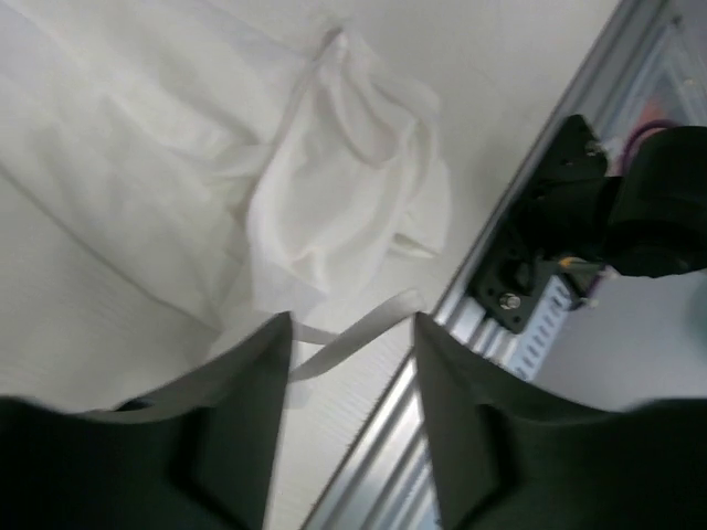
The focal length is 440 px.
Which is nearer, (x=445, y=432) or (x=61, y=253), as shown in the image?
(x=445, y=432)

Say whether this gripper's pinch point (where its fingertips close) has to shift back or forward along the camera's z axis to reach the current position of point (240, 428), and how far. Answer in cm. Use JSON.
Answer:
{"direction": "back", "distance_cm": 6.5}

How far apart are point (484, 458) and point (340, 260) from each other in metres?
0.19

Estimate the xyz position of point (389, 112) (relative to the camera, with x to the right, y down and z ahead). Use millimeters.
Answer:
(20, -95, 257)

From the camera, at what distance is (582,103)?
40.0 centimetres

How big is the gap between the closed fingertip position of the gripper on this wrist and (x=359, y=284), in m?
0.10

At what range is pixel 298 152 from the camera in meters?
0.24

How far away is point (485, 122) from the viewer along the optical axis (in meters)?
0.34

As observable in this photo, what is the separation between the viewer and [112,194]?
0.22 m

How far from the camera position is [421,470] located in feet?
1.08

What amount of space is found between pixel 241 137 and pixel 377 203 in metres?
0.09

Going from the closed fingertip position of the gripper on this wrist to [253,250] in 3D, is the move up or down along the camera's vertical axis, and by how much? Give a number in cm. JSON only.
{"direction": "up", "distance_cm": 3.0}

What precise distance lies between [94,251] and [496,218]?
285mm

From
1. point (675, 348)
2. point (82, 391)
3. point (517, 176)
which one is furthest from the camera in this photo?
point (675, 348)

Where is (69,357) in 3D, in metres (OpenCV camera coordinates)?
(-0.144, 0.043, 0.215)

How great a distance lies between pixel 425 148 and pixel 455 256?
10.1 cm

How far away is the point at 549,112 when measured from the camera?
38.0cm

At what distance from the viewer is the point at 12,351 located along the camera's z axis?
0.20 meters

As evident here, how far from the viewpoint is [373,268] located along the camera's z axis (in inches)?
10.14

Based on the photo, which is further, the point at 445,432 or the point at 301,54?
the point at 301,54

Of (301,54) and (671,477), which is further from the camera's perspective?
(301,54)

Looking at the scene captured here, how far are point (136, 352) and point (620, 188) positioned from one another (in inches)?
12.39

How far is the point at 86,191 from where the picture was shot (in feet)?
0.70

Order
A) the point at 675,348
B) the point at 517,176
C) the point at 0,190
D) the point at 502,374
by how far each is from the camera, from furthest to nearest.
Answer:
the point at 675,348
the point at 517,176
the point at 0,190
the point at 502,374

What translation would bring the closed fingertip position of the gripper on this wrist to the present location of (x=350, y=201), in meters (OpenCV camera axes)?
(-0.001, -0.057, 0.098)

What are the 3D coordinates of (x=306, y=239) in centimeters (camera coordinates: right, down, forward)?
(-2.8, -1.8, 24.4)

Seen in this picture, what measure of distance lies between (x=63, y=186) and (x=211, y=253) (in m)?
0.08
